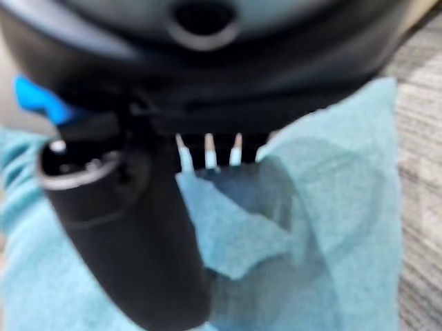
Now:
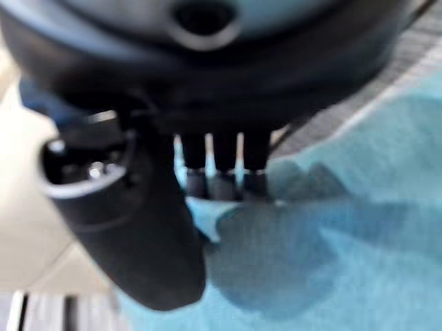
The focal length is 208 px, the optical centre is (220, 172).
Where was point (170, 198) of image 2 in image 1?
on the gripper
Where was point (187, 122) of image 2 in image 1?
on the gripper
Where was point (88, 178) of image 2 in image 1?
on the gripper
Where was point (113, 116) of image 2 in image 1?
on the gripper
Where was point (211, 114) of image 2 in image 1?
on the gripper
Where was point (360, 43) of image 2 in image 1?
on the gripper
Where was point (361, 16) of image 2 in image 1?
on the gripper
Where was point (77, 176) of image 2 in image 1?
on the gripper
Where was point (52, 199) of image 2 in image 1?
on the gripper
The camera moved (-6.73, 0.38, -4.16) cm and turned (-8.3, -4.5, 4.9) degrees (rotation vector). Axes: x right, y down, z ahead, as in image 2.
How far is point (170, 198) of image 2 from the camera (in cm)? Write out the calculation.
Same point in image 1: it moves with the camera, so can't triangulate
Depth ~ 7.6 cm
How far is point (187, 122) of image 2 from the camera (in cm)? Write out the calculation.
Same point in image 1: it moves with the camera, so can't triangulate
Depth ~ 6.4 cm
